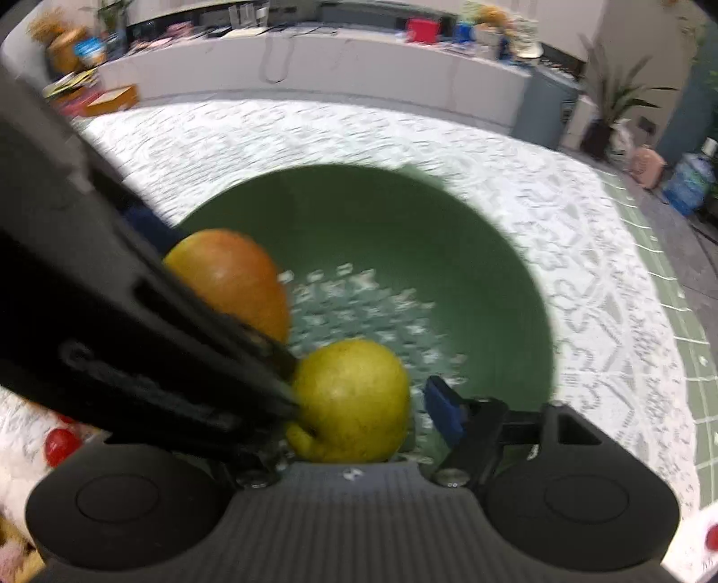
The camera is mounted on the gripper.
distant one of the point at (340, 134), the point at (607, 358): point at (340, 134)
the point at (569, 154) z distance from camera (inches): 52
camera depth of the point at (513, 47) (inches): 46
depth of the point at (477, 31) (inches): 45
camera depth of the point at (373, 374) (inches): 5
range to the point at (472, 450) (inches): 3
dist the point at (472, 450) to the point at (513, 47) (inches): 73
